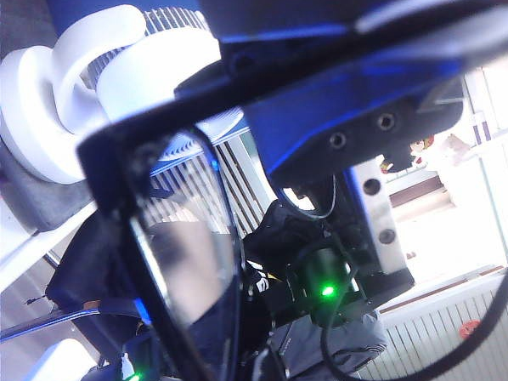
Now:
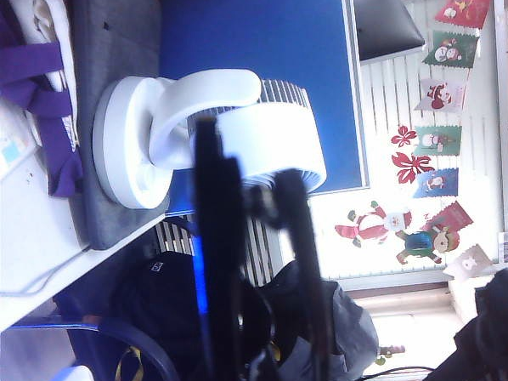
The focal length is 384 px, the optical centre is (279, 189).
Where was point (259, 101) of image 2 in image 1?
[147, 34]
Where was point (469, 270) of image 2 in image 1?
[450, 161]
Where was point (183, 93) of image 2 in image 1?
[69, 49]
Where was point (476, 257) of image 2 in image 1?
[454, 146]
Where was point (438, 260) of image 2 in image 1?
[418, 160]
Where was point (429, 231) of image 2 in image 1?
hidden
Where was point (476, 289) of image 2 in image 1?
moved
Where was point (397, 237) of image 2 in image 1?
hidden
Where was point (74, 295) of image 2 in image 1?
[66, 288]
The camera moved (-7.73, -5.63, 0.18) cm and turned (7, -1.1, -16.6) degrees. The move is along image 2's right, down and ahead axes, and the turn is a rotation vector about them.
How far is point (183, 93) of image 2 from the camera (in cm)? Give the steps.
In image 1: (69, 49)
Lens distortion: small
Without the rotation = (69, 49) rotated by (-7, 1.1, 16.6) degrees = (127, 51)
Parallax in x = 127 - 183 = -56 px
Pixels from centre = 127 - 279 = -152 px
Depth = (focal length * move right - pixels from centre * move ahead) / parallax = (384 * (-7.73) - (-152) * 0.18) / (-56) = (-2968.32 - (-27.36)) / (-56) = -2940.96 / (-56) = 52.5 cm
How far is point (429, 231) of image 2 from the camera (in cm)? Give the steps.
In image 1: hidden, so can't triangulate
Depth ~ 206.4 cm
